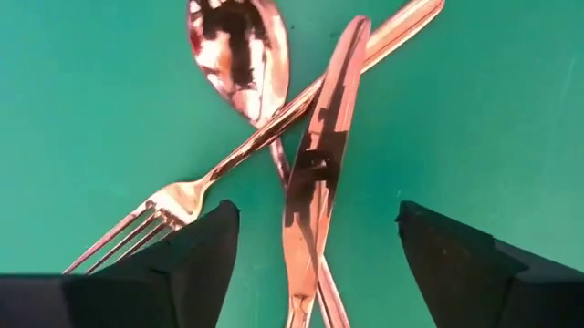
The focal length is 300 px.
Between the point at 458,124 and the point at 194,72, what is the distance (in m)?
0.109

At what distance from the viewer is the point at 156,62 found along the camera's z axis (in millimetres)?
116

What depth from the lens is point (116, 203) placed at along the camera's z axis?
123mm

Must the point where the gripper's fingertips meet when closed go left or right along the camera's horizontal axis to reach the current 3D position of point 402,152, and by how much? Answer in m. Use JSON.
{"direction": "right", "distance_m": 0.035}

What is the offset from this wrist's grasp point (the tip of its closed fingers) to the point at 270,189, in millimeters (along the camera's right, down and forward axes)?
(-20, -10, 14)

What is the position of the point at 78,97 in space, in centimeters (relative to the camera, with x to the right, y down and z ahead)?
(-8.6, -2.8, 11.7)

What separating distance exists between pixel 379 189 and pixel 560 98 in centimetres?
8.3

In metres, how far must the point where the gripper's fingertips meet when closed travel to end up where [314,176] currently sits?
0.016

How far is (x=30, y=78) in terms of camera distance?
11.5 cm

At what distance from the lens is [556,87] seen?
12.0cm

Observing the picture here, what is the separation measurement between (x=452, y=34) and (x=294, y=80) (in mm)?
65

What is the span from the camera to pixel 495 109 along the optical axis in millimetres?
121

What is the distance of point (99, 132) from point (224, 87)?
0.178 feet

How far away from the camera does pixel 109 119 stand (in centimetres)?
11.9

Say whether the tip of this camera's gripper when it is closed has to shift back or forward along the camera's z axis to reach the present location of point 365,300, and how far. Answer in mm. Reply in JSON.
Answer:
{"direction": "forward", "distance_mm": 22}

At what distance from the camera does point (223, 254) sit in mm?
86

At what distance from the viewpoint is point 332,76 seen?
0.108m

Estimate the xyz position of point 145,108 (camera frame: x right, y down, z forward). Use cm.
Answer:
(-6.0, -2.3, 11.8)

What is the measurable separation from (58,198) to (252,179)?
82mm

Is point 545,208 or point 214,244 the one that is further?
point 545,208

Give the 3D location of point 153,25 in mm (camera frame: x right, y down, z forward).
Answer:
(-55, -55, 114)

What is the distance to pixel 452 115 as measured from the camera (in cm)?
12.1

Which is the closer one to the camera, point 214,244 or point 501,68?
point 214,244

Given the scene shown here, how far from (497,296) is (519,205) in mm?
84
